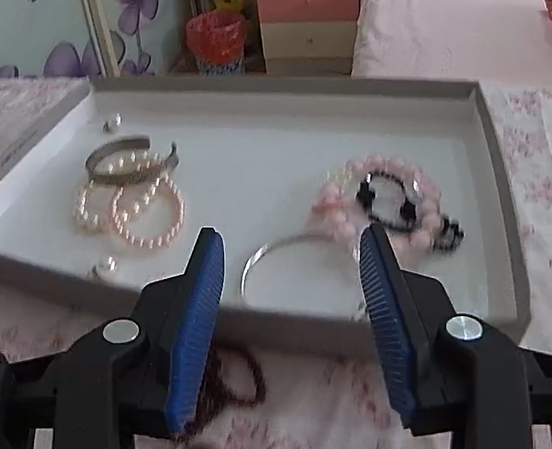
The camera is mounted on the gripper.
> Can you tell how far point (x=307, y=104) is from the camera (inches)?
14
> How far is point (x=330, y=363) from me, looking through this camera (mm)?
206
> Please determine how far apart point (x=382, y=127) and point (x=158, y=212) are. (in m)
0.17
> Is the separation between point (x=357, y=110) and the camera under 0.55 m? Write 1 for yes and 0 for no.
1
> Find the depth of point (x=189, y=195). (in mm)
303
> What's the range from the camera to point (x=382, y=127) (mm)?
332
